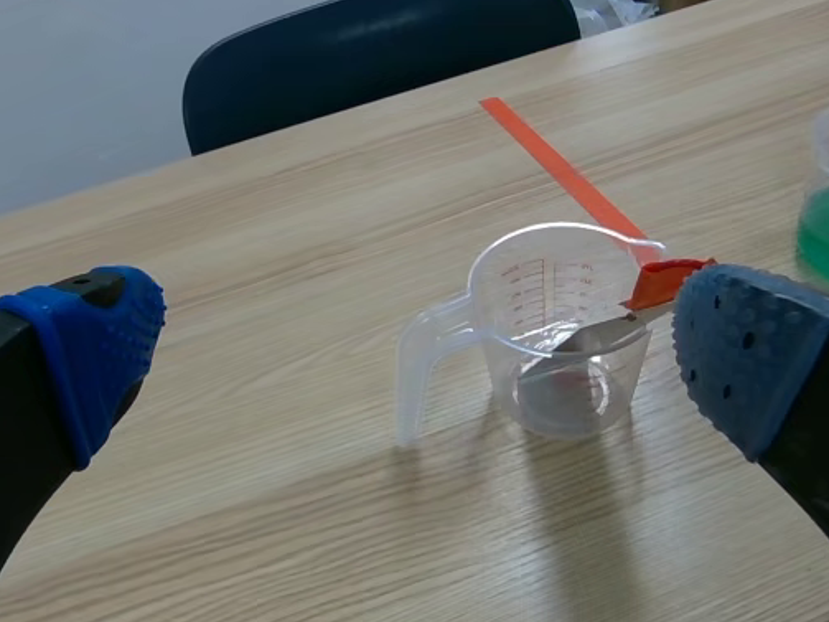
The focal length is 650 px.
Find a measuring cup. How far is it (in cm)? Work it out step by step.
Location: (551, 279)
Edge pixels: (530, 226), (530, 429)
Size in pixels = 429 - 226 = 203 px
Actual size ≈ 10.6 cm
Distance from the camera = focal length · actual size / size in pixels = 650 · 10.6 / 203 = 33.9 cm
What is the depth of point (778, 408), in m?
0.087
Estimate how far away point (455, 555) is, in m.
0.309
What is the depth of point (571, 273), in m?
0.352
